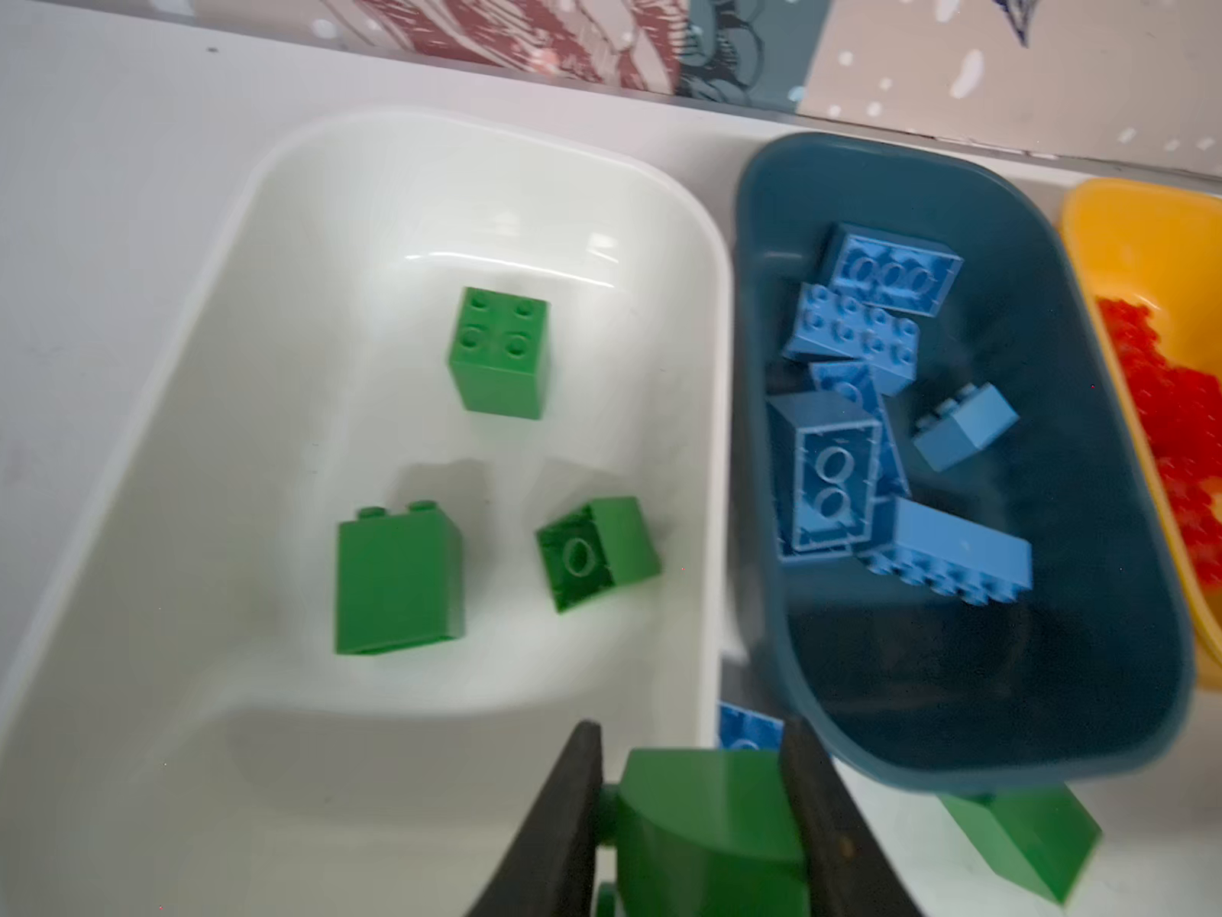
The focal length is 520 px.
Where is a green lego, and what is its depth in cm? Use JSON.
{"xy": [398, 565], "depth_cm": 16.7}
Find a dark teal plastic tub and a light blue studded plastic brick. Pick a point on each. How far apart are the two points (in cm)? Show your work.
Dark teal plastic tub: pixel (958, 698), depth ~ 22.4 cm
Light blue studded plastic brick: pixel (968, 422), depth ~ 23.9 cm
Gap in the image plane ~ 11.4 cm
Depth gap = 23.9 - 22.4 = 1.5 cm
Straight-line distance = sqrt(gap in the image plane**2 + depth gap**2) = sqrt(11.4**2 + 1.5**2) = 11.5 cm
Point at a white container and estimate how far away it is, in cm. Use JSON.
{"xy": [230, 769], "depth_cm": 16.3}
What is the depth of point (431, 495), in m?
0.21
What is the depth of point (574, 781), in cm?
7.6
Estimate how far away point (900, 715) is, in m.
0.22
